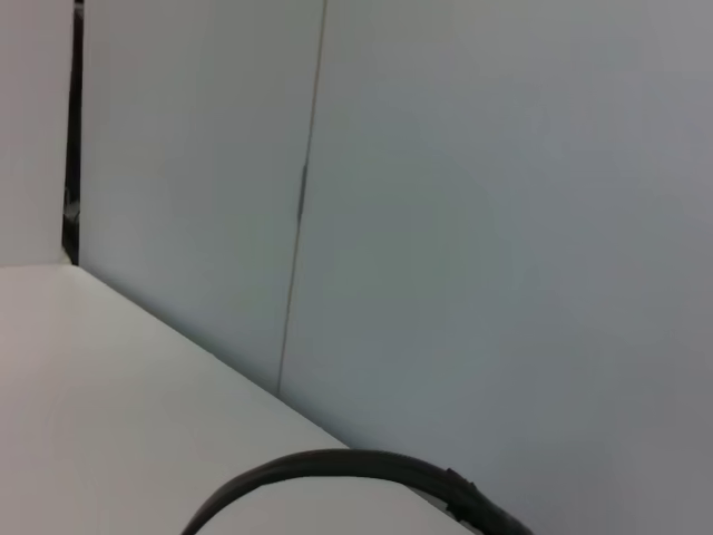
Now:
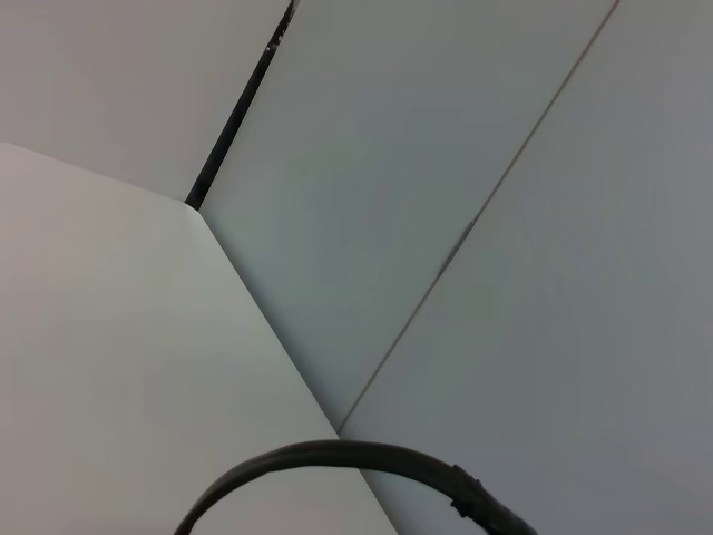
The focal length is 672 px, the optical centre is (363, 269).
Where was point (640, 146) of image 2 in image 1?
[403, 32]
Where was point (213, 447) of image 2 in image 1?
[157, 451]
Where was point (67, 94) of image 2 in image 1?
out of view
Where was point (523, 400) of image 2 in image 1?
[404, 289]
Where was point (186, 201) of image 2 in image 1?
[63, 261]
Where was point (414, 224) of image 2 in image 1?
[262, 184]
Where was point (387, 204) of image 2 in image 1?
[233, 178]
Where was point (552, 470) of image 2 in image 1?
[448, 334]
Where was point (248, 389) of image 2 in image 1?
[178, 393]
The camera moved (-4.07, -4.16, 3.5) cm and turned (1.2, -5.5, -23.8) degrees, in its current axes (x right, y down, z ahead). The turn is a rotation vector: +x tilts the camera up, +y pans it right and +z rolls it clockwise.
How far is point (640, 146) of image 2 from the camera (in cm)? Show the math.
In image 1: (403, 32)
Lens distortion: small
With the camera's turn undone = (403, 32) rotated by (-1.2, 5.5, 23.8) degrees = (557, 93)
Disparity in x = 557 − 640 = -83 px
Pixels from centre = 557 − 363 = 194 px
Depth = (focal length × move right − pixels from centre × move ahead) ÷ disparity = (672 × (-4.07) − 194 × 3.5) ÷ (-83) = (-2735.04 − 679) ÷ (-83) = -3414.04 ÷ (-83) = 41.1 cm
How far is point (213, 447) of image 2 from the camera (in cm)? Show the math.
In image 1: (157, 451)
Lens distortion: small
With the camera's turn undone = (157, 451) rotated by (-1.2, 5.5, 23.8) degrees = (167, 377)
Disparity in y = 377 − 447 = -70 px
Pixels from centre = 377 − 269 = 108 px
Depth = (focal length × move down − pixels from centre × move ahead) ÷ disparity = (672 × (-4.16) − 108 × 3.5) ÷ (-70) = (-2795.52 − 378) ÷ (-70) = -3173.52 ÷ (-70) = 45.3 cm
